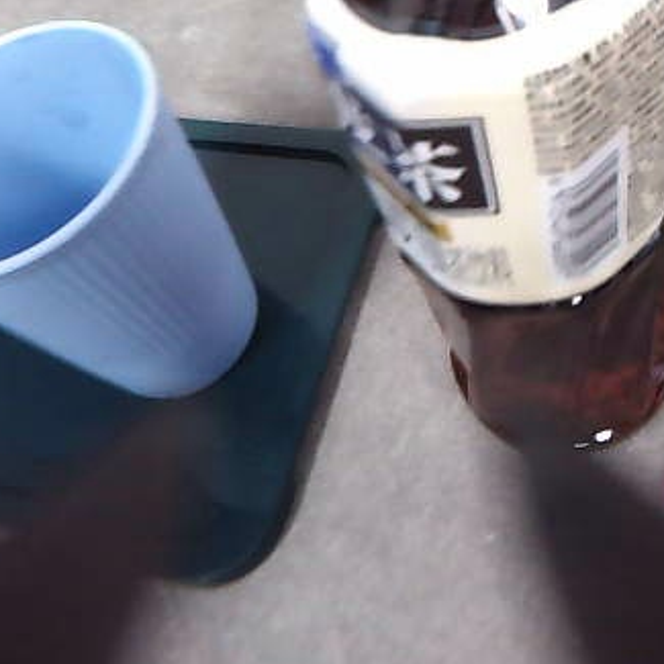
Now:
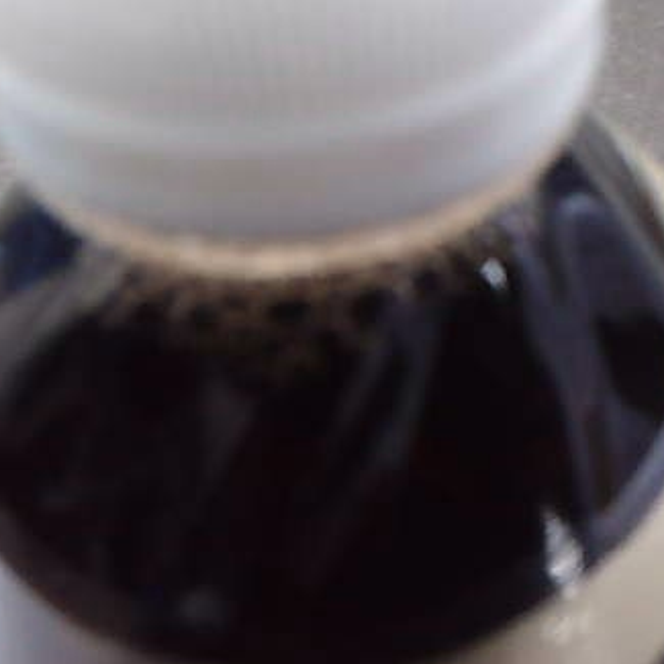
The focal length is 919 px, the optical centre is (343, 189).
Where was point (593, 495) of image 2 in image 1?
on the gripper
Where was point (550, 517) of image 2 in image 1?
on the gripper
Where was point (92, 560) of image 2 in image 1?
on the gripper
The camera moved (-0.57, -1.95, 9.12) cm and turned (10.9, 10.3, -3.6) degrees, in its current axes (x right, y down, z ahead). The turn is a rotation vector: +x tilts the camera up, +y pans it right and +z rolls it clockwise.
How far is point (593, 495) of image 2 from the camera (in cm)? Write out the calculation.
Same point in image 1: it moves with the camera, so can't triangulate
Estimated depth ≈ 9.1 cm
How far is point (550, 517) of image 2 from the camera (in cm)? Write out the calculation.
Same point in image 1: it moves with the camera, so can't triangulate
Estimated depth ≈ 10.9 cm
